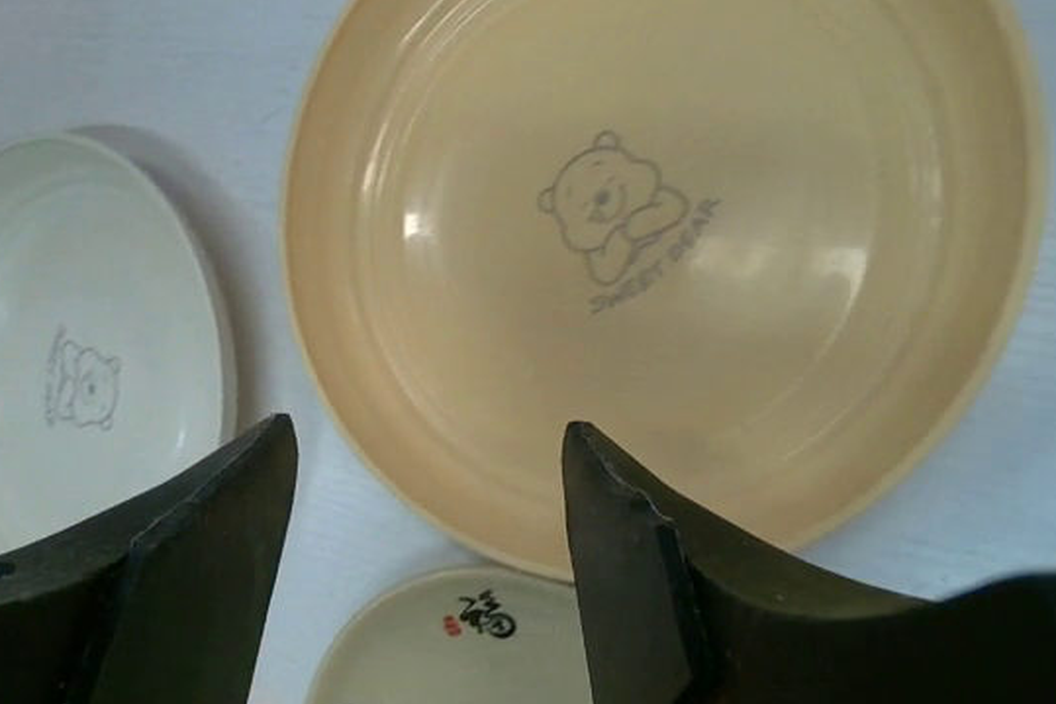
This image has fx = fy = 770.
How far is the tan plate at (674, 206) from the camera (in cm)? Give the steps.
True span ~ 19.5 cm
Opposite edges: (287, 224), (1039, 224)
Apparent span = 1039 - 287 = 752 px
Depth = focal length * true span / apparent span = 770 * 19.5 / 752 = 20.0 cm
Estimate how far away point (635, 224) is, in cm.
21.6
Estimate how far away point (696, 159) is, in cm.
20.8
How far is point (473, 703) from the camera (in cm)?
23.9
